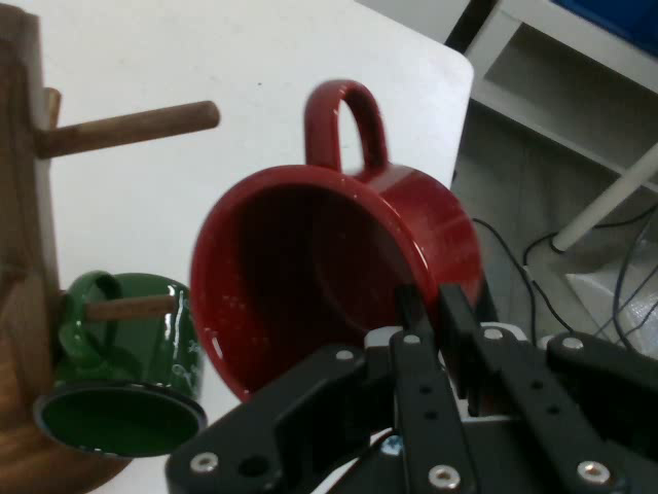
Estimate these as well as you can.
Point to a red enamel mug, then give the depth in cm. If it isn't there, say "skip".
<329, 267>, 27 cm
Range to the dark wooden mug tree at pixel <17, 207>? Round it. If it isn't there, say "skip".
approx. 19 cm
